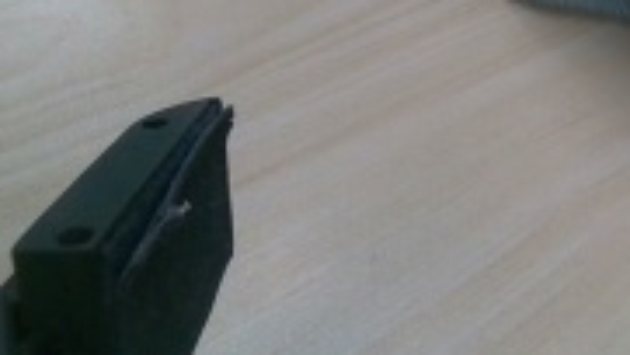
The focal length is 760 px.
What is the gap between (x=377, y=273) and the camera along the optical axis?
6.93 inches

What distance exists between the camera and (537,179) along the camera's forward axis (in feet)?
0.666

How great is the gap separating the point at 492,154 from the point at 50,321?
15.3 centimetres

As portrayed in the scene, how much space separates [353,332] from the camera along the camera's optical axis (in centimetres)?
16.7

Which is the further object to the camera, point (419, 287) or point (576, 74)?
point (576, 74)

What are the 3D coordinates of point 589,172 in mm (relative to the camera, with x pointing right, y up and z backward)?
(79, 1, -209)

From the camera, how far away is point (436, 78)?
8.56 inches

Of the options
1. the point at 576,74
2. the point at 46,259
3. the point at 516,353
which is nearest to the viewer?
the point at 46,259

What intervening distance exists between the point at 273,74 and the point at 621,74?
0.117m

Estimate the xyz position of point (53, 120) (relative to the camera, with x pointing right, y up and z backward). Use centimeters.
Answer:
(-5.9, 1.4, -18.2)

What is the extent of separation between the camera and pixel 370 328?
168 mm

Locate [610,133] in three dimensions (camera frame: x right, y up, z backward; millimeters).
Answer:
(90, 13, -220)

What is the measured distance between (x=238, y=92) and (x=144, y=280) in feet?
0.417

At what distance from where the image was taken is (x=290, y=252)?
175mm

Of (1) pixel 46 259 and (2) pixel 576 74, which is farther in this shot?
(2) pixel 576 74

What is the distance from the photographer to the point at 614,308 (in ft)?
0.603

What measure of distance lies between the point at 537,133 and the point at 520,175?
0.018 m

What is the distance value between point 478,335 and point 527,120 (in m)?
0.073

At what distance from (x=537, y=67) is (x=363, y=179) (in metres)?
0.078

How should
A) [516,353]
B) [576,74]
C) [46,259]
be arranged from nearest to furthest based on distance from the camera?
[46,259], [516,353], [576,74]

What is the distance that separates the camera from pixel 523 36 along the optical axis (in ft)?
0.782

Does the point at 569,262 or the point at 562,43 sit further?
the point at 562,43

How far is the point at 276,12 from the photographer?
219 mm
